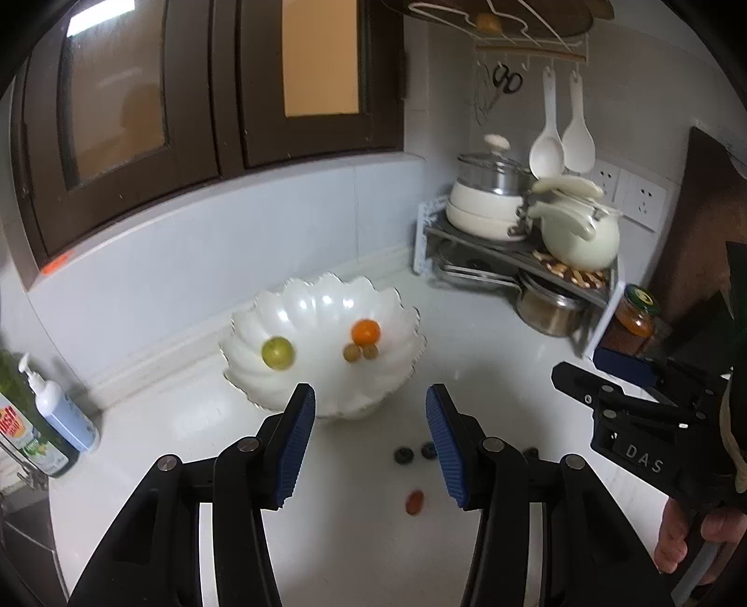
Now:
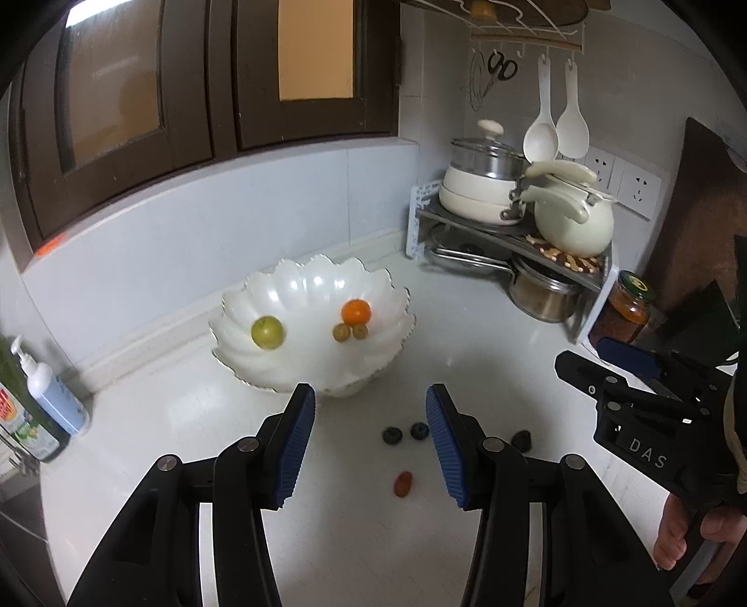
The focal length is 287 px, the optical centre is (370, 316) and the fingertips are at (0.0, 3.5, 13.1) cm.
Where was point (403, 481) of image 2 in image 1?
[415, 499]
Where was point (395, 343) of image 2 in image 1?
[406, 364]
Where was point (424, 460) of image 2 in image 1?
[434, 478]
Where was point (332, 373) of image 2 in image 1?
[344, 394]
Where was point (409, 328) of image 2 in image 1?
[419, 349]
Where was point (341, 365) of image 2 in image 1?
[351, 386]
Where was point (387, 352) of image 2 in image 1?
[398, 373]
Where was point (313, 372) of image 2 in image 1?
[325, 393]
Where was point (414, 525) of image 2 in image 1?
[425, 541]
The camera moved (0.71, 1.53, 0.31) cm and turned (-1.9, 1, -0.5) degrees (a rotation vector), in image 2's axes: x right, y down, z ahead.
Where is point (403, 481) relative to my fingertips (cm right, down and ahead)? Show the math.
Match in image 1: (415, 499)
Lens distortion: too large to triangulate
Depth by eye ≈ 26.1 cm
Right of the camera ≈ 3.4 cm
Down from the camera ≈ 17.0 cm
From the fingertips = (right, down, depth) - fingertips = (3.4, 17.0, 26.1) - (0.0, 3.5, 13.1) = (3.4, 13.5, 13.0) cm
Is that point where the fingertips would close? no
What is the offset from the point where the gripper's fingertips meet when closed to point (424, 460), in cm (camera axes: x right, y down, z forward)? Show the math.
Match in image 1: (434, 478)
Lens distortion: too large to triangulate
Depth by eye ≈ 29.0 cm
Right of the camera ≈ 6.1 cm
Down from the camera ≈ 16.1 cm
From the fingertips = (right, down, depth) - fingertips = (6.1, 16.1, 29.0) - (0.0, 3.5, 13.1) = (6.1, 12.6, 15.9) cm
Is that point where the fingertips would close? no
